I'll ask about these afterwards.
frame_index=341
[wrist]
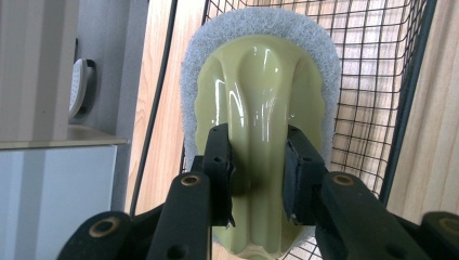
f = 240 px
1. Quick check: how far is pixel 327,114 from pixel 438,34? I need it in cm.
13.3
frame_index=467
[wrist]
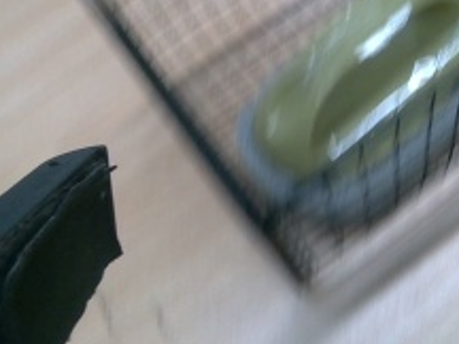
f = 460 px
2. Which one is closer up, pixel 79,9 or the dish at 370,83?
dish at 370,83
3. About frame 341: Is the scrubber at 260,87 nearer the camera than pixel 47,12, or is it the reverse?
scrubber at 260,87
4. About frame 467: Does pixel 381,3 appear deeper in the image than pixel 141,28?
No
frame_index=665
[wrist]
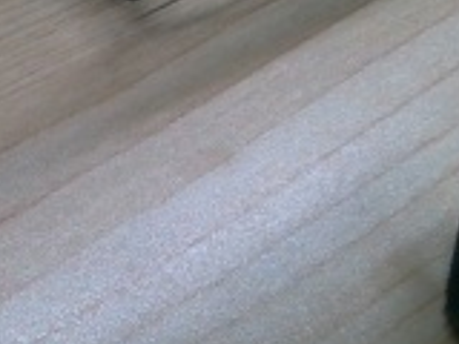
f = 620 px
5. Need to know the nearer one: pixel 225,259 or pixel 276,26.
pixel 225,259
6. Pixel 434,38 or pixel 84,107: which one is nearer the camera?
pixel 84,107
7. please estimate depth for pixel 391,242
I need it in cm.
11.0
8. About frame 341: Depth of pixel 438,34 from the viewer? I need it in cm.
16.8
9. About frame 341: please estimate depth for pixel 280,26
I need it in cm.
9.5
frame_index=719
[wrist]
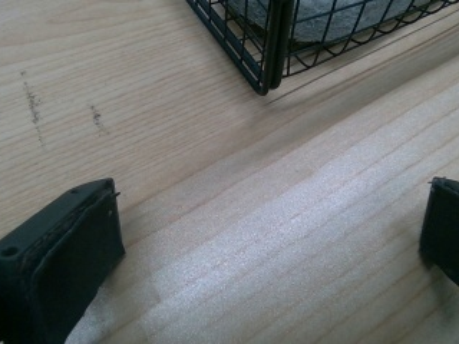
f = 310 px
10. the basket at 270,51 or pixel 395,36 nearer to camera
basket at 270,51
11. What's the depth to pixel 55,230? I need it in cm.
6.1
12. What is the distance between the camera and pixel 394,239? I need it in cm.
9.7
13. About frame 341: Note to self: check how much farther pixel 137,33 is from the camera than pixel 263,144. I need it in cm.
126.6
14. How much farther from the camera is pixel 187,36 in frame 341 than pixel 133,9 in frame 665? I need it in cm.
18.6
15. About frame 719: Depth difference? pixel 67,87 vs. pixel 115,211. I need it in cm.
4.6
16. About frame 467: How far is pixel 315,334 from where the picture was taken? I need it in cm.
18.2
